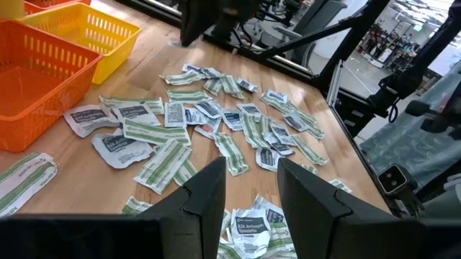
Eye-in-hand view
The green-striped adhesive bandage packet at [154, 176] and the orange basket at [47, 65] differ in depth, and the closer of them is the green-striped adhesive bandage packet.
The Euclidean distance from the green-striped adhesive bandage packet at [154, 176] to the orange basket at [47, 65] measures 0.217 meters.
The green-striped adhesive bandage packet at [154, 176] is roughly 0.034 meters across.
